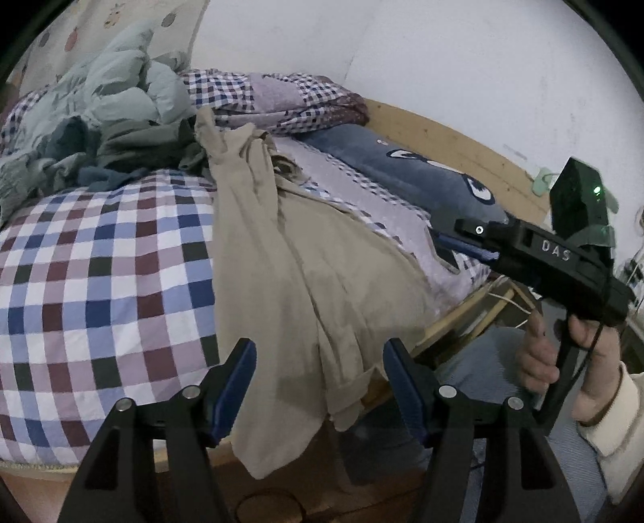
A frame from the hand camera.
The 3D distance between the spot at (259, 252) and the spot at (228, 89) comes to 914mm.
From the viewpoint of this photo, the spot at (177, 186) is 298mm away.
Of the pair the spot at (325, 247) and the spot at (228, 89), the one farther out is the spot at (228, 89).
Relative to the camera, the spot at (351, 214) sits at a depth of 385mm.
